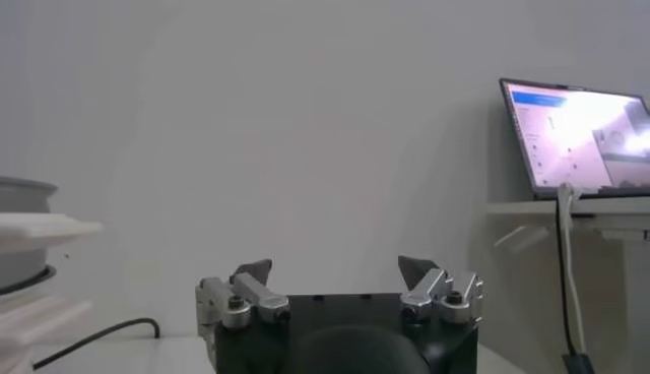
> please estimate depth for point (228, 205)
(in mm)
563 mm
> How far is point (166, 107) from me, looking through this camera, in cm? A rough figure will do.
56 cm
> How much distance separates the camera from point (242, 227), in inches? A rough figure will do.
22 in
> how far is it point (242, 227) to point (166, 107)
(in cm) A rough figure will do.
24 cm
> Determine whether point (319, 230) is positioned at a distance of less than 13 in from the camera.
no
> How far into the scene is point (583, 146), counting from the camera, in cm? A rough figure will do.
63 cm
